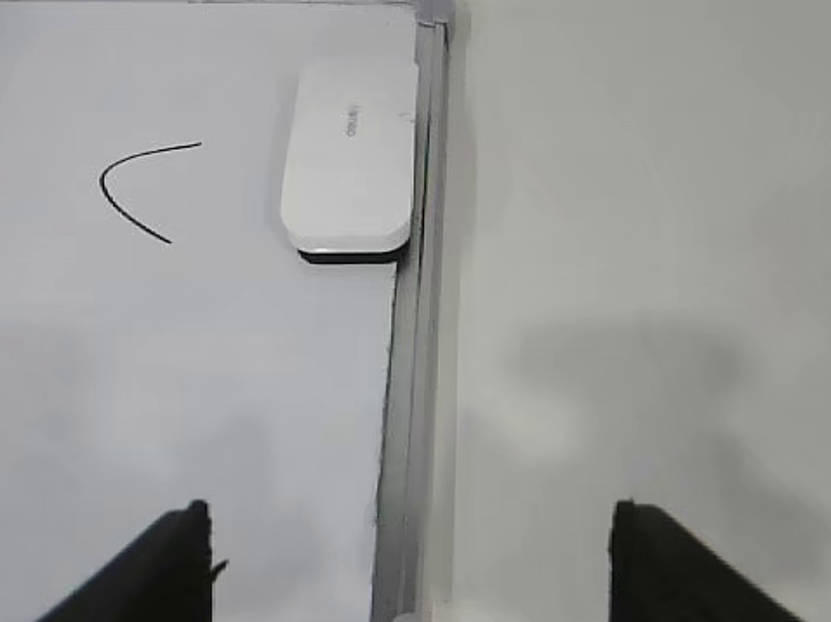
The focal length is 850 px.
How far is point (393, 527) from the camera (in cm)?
32.8
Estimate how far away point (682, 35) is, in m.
0.52
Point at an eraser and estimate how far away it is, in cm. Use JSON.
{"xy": [348, 157], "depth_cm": 40.8}
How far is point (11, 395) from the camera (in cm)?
37.3
